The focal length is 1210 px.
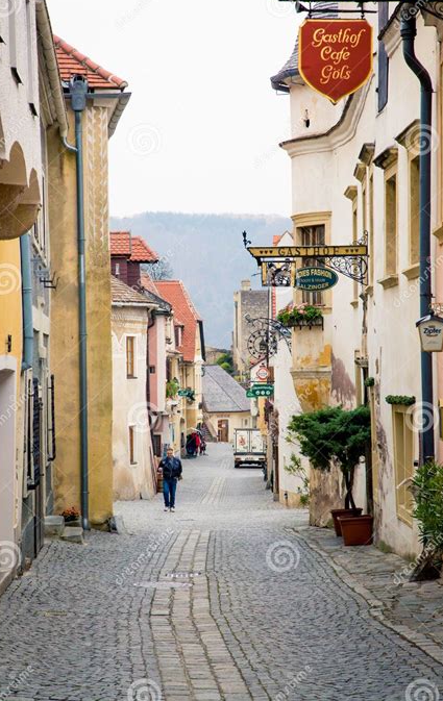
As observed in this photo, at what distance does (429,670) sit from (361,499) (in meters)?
13.8

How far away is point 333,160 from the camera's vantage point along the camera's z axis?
26141mm

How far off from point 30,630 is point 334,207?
1713cm

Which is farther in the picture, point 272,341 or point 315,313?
point 272,341

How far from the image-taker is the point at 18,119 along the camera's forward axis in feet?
34.7

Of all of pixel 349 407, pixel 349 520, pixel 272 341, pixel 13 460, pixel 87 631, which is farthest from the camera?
pixel 272 341

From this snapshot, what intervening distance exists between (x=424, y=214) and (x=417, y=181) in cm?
162

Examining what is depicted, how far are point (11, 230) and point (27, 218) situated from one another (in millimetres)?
199

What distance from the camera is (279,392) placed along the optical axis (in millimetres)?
38379

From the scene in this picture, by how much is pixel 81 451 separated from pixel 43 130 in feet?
18.4

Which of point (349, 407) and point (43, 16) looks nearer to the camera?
point (43, 16)

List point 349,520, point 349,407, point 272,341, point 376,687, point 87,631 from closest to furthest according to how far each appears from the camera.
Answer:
point 376,687 < point 87,631 < point 349,520 < point 349,407 < point 272,341

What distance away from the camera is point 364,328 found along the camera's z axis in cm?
2074

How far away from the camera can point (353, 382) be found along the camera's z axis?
77.4 ft

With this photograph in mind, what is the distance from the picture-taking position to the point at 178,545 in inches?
787

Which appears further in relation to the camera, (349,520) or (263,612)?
(349,520)

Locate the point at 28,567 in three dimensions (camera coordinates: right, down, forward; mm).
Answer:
(-2442, 2746, 15285)

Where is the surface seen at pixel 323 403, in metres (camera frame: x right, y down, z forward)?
(2.23, 1.16, 26.43)

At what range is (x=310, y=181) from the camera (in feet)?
87.7

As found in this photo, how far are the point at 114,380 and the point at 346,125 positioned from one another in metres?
19.5

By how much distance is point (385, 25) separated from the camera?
1689 centimetres

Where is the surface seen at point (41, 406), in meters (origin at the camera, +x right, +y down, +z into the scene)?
(-2.61, 0.81, 17.46)

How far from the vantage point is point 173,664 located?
908cm
